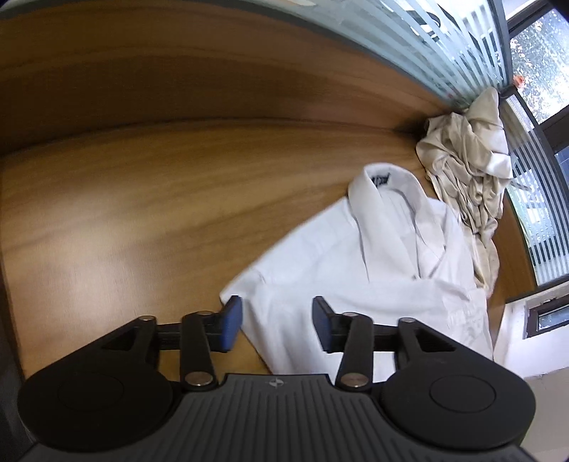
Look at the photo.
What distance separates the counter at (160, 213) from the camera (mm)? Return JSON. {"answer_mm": 198}
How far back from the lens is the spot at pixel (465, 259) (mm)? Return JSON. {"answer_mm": 420}
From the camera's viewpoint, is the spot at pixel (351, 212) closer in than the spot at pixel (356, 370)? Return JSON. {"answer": false}
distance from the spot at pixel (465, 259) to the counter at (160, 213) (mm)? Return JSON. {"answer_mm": 505}
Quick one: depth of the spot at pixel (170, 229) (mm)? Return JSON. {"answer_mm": 198}
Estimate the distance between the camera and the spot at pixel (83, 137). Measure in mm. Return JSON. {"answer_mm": 176}
